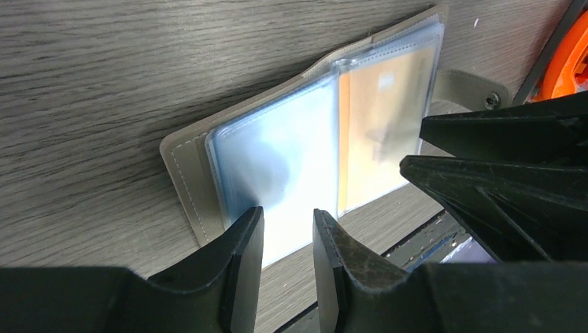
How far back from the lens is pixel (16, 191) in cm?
9.2 centimeters

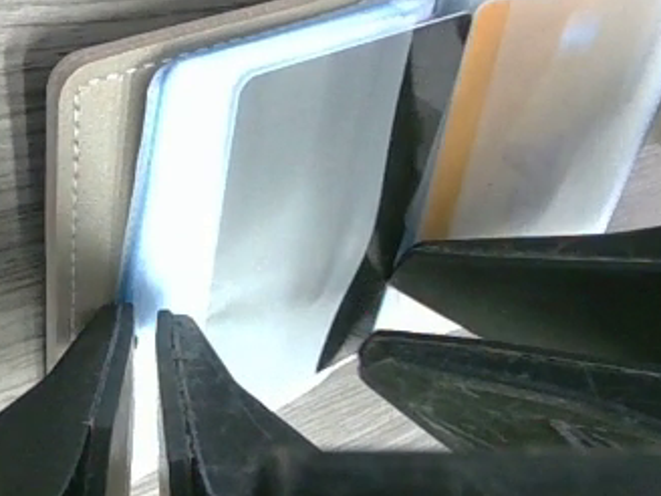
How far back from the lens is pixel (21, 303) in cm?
13.5 centimeters

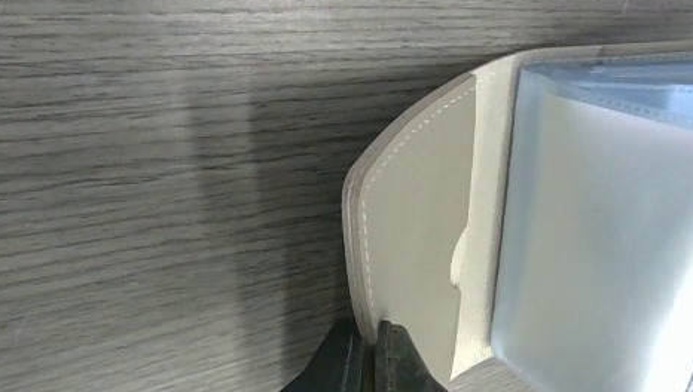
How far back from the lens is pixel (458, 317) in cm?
18.5 centimeters

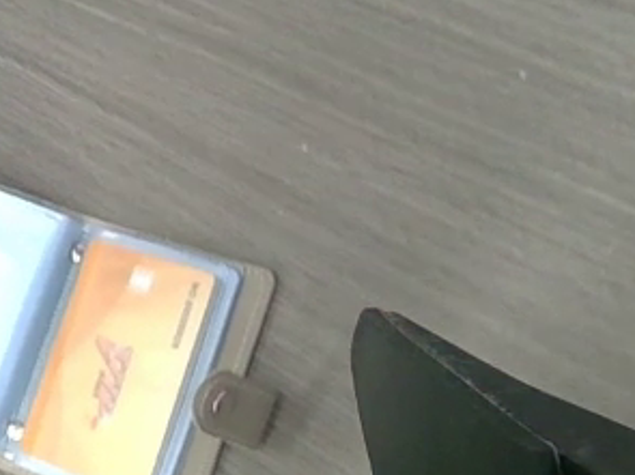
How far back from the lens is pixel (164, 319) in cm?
33.8 centimeters

